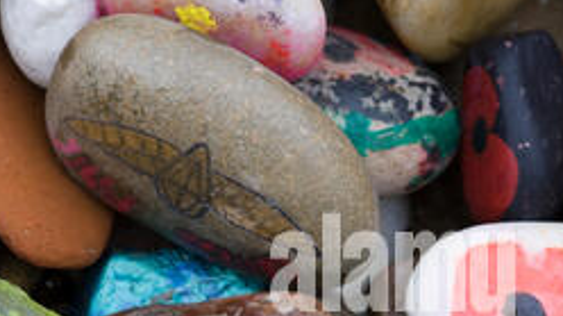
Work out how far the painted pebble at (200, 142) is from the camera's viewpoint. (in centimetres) 39.2
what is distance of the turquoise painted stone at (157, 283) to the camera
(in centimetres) 42.1
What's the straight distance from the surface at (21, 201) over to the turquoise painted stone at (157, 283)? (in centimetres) 4.0
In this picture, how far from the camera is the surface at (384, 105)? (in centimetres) 43.4
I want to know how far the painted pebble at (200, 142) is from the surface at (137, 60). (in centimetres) 2.4
